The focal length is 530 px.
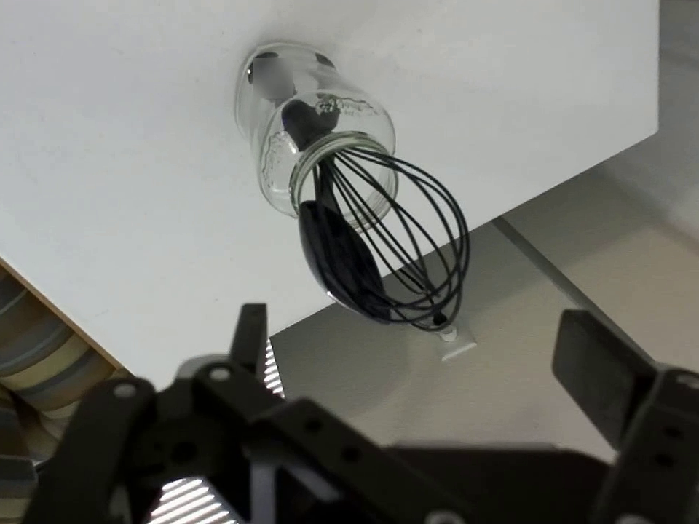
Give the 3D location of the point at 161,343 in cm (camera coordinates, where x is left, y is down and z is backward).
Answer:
(19.7, 8.5, -54.7)

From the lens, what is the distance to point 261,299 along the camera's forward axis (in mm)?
551

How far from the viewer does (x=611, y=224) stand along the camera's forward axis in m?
1.083

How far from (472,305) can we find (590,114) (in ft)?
1.845

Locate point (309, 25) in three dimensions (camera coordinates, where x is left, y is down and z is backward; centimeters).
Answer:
(3.1, -18.0, -40.6)

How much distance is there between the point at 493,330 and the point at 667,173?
1.400ft

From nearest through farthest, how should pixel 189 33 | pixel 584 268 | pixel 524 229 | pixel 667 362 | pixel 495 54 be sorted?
pixel 189 33 → pixel 495 54 → pixel 667 362 → pixel 584 268 → pixel 524 229

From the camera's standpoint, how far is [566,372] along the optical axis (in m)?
0.158

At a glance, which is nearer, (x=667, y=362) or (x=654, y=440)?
(x=654, y=440)

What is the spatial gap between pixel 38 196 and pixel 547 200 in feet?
3.357

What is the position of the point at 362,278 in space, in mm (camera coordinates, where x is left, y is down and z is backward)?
(-6, 8, -266)

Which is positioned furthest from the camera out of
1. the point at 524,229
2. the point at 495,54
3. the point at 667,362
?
the point at 524,229

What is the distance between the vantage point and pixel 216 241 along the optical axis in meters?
0.493

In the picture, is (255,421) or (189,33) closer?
(255,421)

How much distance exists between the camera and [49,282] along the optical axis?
464 mm

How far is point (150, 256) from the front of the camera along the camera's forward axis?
48.1 cm

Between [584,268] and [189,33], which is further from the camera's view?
[584,268]

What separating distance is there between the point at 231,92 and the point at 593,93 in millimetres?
345

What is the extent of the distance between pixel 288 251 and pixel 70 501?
0.452 meters

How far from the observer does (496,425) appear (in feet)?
2.903

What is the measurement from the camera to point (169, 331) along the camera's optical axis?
0.540 metres

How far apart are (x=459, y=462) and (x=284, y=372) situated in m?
1.040

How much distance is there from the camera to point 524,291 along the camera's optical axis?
40.79 inches
